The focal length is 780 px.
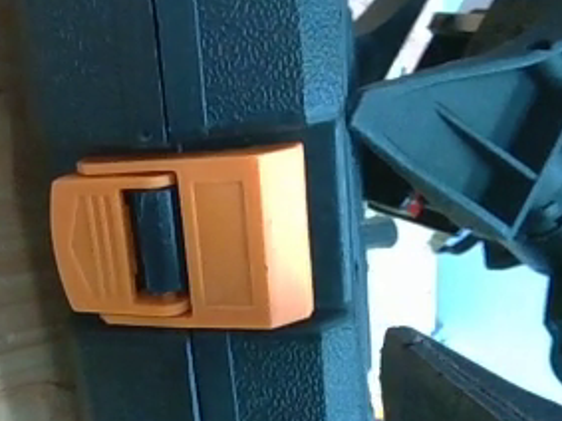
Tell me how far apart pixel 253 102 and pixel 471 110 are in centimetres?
12.8

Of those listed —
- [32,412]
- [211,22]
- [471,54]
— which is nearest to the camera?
[211,22]

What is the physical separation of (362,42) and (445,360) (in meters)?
0.23

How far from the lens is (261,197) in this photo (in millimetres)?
155

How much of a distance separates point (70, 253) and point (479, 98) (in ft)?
0.52

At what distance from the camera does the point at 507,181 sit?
11.03 inches

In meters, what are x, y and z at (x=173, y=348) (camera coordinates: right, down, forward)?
(-0.024, 0.031, 0.174)

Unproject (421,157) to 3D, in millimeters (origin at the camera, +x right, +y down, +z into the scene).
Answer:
(44, -17, 259)

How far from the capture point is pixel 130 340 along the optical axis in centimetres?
17.7

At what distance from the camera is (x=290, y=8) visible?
0.16 m

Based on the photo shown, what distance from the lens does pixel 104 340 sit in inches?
7.07

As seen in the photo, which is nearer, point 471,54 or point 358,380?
point 358,380

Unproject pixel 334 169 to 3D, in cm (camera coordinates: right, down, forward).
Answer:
(1.0, -0.8, 16.4)

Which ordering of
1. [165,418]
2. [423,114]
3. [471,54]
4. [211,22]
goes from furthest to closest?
1. [471,54]
2. [423,114]
3. [165,418]
4. [211,22]

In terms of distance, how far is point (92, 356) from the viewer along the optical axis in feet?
0.60

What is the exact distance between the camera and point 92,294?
6.68 inches

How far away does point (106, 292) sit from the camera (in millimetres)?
168

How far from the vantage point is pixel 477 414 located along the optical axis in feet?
0.35

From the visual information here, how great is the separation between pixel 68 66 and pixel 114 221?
36mm

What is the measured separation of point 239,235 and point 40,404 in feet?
0.33

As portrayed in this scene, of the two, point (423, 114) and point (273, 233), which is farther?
point (423, 114)

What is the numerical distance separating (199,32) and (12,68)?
0.07 meters
